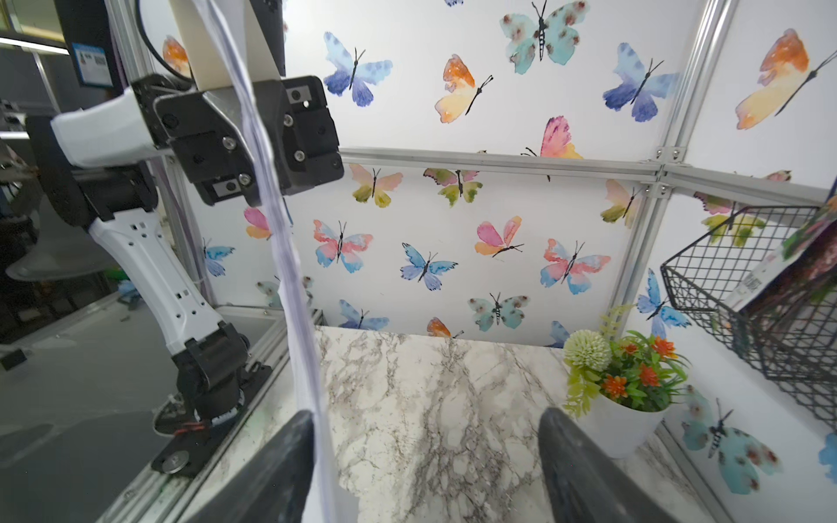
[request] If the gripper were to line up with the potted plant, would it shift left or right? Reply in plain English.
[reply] Going by the photo, right.
